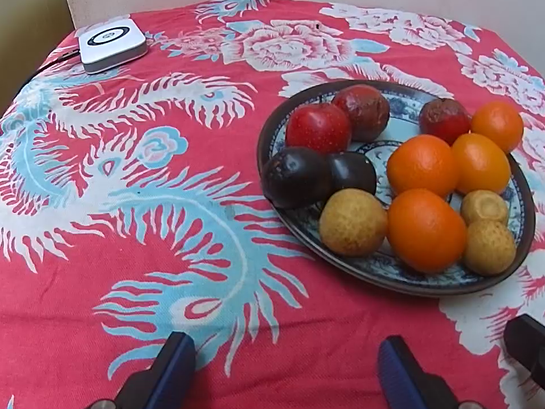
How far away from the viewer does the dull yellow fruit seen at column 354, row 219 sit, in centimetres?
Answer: Somewhere near 12 cm.
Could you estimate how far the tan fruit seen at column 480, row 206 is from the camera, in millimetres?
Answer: It's about 138 mm away.
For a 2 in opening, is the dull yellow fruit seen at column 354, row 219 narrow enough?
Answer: yep
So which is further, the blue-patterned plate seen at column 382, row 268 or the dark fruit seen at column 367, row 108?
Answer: Looks like the dark fruit.
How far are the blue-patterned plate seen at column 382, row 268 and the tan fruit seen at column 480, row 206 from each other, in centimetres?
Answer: Around 6 cm, point to point.
